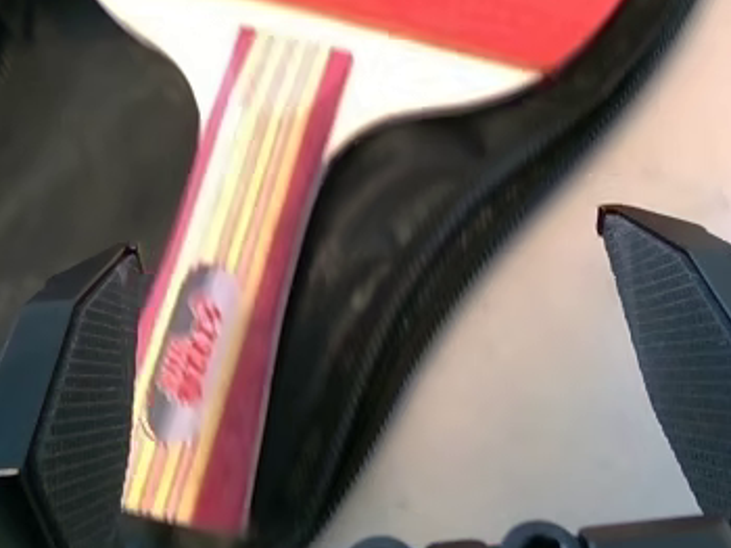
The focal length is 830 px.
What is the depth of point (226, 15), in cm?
18.1
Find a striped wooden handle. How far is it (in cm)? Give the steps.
Pixel: (209, 323)
Endpoints: (170, 521), (281, 36)
Span in pixels = sqrt((281 - 170)^2 + (521 - 36)^2) = 498 px
Physical span: about 10.0 cm
Distance = focal length * physical span / span in pixels = 830 * 10.0 / 498 = 16.7 cm
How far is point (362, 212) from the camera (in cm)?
17.5
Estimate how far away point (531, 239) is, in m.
0.181
